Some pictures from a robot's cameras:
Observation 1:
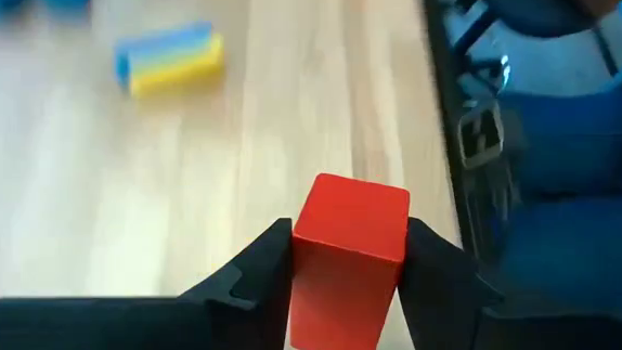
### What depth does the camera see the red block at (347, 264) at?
Its depth is about 3.6 inches.

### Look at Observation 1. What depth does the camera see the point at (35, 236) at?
About 8.6 inches.

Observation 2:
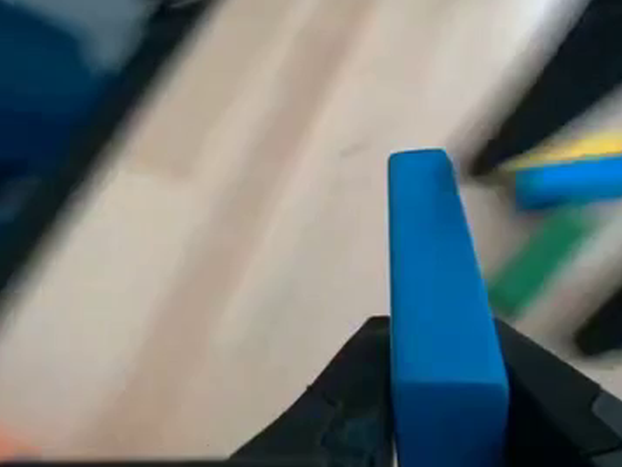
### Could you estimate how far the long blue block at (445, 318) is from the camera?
I'd say 3.2 inches.

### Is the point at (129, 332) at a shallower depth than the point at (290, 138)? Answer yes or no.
Yes

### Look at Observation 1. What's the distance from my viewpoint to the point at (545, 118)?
Estimated at 27.4 inches.

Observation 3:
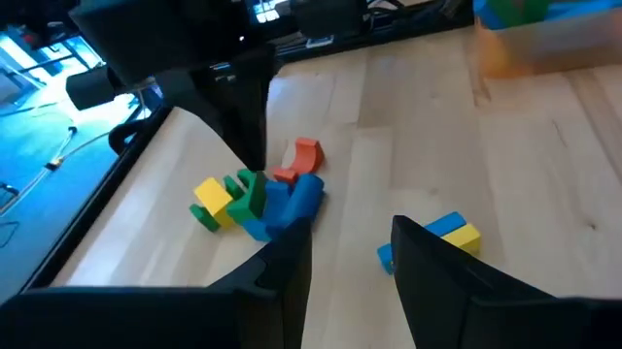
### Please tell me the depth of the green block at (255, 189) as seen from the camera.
The depth is 13.8 inches.

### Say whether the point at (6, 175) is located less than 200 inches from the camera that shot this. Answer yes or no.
Yes

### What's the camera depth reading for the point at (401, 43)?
19.9 inches from the camera.

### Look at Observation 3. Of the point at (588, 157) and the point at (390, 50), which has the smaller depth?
That would be the point at (588, 157).

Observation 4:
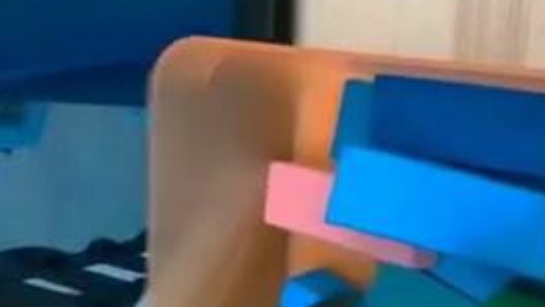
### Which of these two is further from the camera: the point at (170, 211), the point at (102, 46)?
The point at (102, 46), it's more distant.

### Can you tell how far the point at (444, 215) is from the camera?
Looks like 7.1 inches.

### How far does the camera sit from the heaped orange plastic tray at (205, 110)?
I'd say 9.0 inches.

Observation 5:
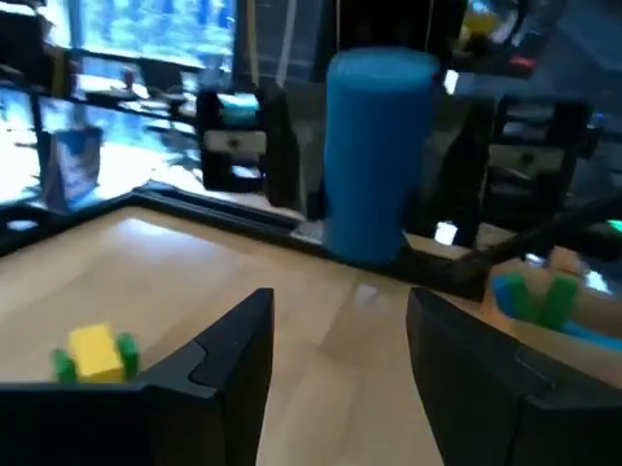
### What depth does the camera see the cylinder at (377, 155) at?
Roughly 4.7 inches from the viewpoint.

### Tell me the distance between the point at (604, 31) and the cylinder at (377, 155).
Roughly 128.5 inches in a straight line.

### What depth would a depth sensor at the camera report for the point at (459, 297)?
The point at (459, 297) sits about 22.0 inches away.

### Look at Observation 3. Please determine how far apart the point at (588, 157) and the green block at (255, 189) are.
Close to 12.7 inches.

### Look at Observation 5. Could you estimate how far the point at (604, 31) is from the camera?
Depth: 102.6 inches.

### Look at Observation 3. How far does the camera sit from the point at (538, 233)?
Roughly 10.0 inches.

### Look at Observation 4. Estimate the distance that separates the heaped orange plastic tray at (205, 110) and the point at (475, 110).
Best guess: 3.7 inches.

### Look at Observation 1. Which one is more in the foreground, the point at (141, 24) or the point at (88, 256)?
I'd say the point at (88, 256).

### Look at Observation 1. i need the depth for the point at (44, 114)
I'd say 9.7 inches.

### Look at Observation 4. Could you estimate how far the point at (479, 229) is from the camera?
The point at (479, 229) sits about 6.9 inches away.

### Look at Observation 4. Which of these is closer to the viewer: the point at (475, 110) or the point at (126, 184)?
The point at (475, 110) is in front.

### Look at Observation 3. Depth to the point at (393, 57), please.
It's 19.0 inches away.

